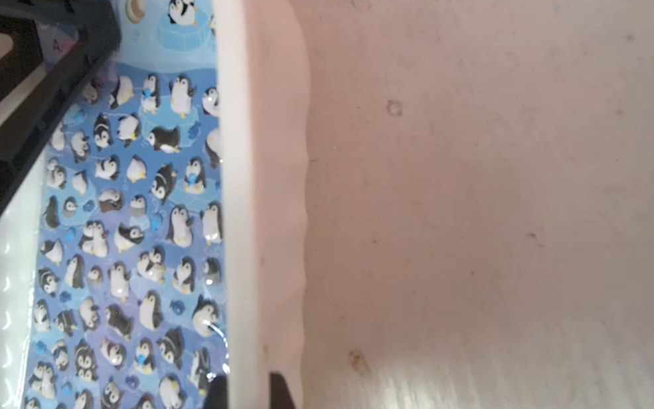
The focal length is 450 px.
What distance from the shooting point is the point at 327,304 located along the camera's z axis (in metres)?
0.15

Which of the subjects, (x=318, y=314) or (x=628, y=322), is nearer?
(x=628, y=322)

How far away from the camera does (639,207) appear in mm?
124

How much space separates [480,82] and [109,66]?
124mm

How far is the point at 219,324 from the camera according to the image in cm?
14.8

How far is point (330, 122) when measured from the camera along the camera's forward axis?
14.2cm

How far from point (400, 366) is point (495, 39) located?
0.295ft

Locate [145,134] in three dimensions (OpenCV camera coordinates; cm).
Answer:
(-6.5, -2.3, 14.8)

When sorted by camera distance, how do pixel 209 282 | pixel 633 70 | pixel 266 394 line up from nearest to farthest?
pixel 266 394
pixel 633 70
pixel 209 282

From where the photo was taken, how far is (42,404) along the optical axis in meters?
0.17

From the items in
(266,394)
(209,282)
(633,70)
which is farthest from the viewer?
(209,282)

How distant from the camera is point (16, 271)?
172 millimetres

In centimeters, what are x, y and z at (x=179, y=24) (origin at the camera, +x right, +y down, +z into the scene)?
(-5.1, -5.7, 14.1)

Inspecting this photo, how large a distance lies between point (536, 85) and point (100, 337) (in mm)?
162

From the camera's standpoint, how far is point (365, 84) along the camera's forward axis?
13.8 centimetres

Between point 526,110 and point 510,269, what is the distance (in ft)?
0.13

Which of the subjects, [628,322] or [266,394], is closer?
[266,394]

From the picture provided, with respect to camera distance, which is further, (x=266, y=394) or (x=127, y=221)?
(x=127, y=221)

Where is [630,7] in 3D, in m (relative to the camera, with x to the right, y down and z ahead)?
(0.073, -0.046, 0.120)

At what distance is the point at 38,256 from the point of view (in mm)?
168

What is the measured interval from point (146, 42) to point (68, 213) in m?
0.07

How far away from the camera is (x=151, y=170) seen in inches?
5.86

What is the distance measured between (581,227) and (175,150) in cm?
11.8
